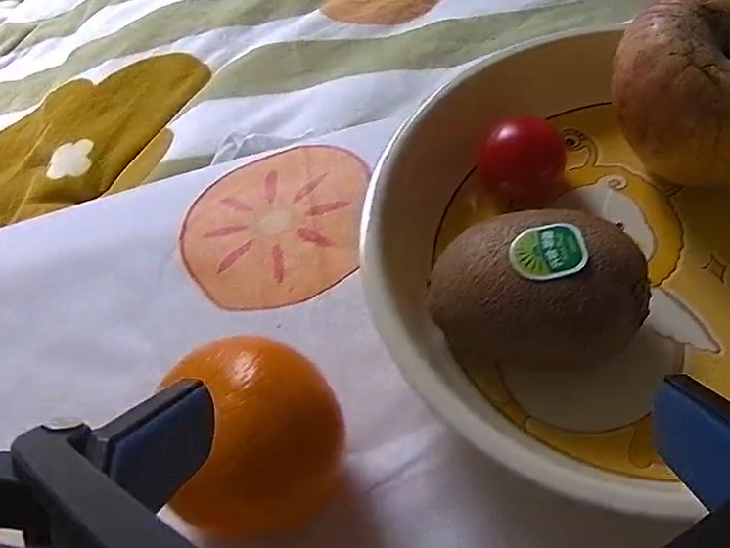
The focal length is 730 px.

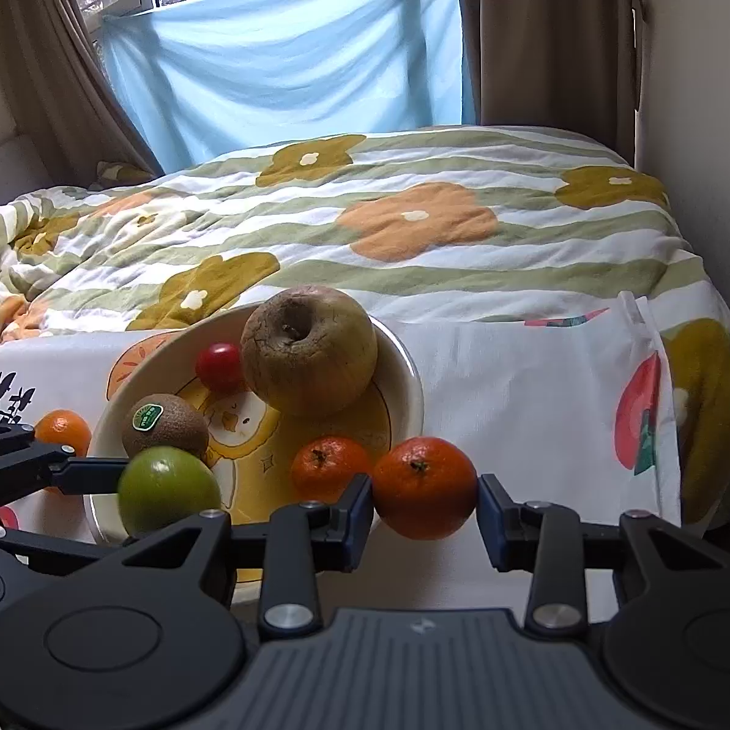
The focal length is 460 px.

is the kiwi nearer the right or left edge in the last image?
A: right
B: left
B: left
